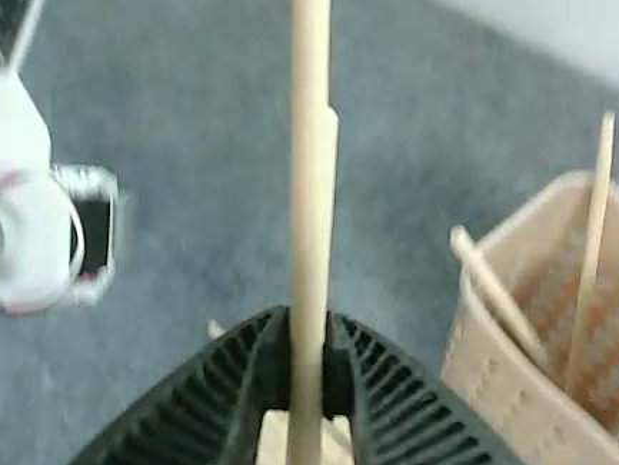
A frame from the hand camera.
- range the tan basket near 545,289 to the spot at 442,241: 10.8 centimetres
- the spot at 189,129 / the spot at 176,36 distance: 9.3 centimetres
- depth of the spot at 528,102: 45.4 centimetres
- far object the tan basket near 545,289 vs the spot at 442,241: the spot at 442,241
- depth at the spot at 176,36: 49.9 centimetres
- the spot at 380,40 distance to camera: 48.9 centimetres
